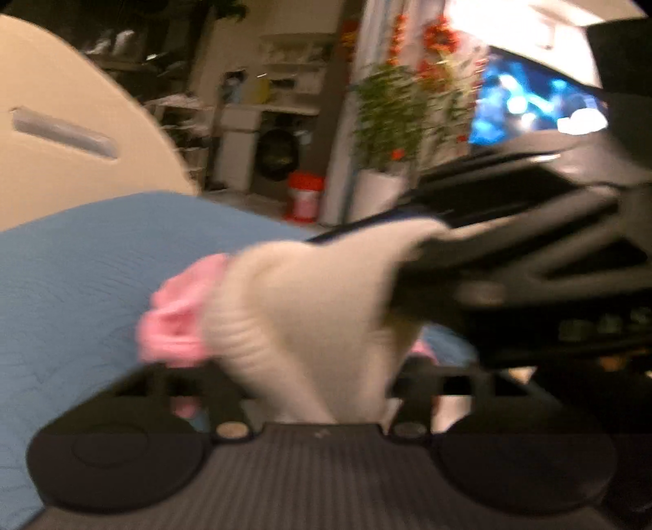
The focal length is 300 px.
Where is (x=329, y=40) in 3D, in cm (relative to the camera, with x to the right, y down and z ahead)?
(4.2, -208.8, 211.4)

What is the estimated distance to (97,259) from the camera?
1.147 feet

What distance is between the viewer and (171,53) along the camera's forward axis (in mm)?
2249

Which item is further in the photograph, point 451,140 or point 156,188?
point 451,140

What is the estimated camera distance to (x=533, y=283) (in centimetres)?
4.9

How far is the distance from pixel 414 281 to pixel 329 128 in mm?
2303

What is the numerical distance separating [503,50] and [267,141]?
2092 mm

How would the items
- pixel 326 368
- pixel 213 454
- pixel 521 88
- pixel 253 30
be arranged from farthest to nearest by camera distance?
pixel 253 30 → pixel 521 88 → pixel 326 368 → pixel 213 454

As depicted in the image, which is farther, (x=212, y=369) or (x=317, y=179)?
(x=317, y=179)

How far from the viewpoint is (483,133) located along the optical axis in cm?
178.9

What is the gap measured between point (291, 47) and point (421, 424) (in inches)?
123.45

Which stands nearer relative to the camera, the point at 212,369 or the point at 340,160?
the point at 212,369

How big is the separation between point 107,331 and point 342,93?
7.474 ft

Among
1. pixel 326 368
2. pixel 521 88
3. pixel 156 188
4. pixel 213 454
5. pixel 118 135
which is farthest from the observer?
pixel 521 88

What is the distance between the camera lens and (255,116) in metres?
2.29

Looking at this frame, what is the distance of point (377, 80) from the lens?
1707mm

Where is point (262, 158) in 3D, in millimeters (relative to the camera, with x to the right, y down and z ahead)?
(-526, -962, 2378)

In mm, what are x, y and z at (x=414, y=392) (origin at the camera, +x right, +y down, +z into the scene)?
(25, 33, 75)

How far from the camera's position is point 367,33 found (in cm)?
173.4

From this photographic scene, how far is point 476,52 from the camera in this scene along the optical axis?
61.75 inches

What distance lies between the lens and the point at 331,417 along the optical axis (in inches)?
3.37

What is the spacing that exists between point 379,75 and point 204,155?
1752mm

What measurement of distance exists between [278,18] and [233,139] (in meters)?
1.41
